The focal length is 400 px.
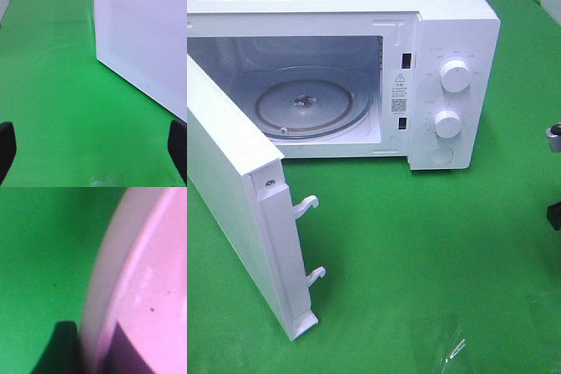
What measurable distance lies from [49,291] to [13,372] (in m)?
0.041

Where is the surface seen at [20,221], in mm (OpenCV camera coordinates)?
(-29, -23, 159)

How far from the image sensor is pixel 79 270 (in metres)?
0.174

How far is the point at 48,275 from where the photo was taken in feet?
0.560

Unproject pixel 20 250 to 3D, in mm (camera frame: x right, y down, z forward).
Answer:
(-30, -12, 163)

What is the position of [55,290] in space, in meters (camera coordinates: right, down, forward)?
(-0.016, 0.004, 0.174)

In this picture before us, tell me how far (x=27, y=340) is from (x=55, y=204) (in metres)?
0.061

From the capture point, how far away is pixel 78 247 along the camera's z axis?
17.0cm

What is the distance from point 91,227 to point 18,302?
4.4cm

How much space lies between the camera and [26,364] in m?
0.183

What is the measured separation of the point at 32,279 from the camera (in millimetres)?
169

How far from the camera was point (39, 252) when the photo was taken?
166 mm

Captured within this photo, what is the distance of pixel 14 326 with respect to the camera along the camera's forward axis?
174 mm

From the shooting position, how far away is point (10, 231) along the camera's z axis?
15.9 centimetres

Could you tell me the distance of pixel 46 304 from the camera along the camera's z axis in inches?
6.90
